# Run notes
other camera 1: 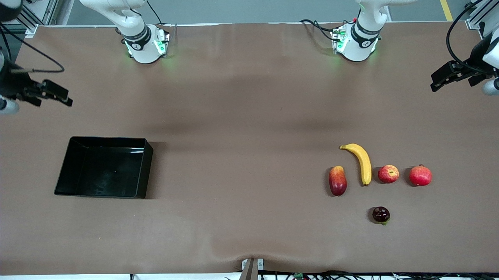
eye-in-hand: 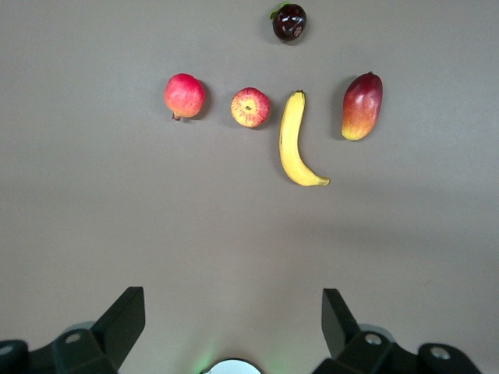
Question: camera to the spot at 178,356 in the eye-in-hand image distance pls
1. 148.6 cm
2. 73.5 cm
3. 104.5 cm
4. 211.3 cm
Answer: 2

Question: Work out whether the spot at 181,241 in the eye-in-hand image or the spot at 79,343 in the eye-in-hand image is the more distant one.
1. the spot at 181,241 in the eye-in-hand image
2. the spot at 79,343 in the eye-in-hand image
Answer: 1

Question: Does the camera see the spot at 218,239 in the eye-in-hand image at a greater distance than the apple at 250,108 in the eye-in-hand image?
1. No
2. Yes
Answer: 2

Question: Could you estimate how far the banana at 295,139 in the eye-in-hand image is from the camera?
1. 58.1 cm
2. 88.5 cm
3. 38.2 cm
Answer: 1

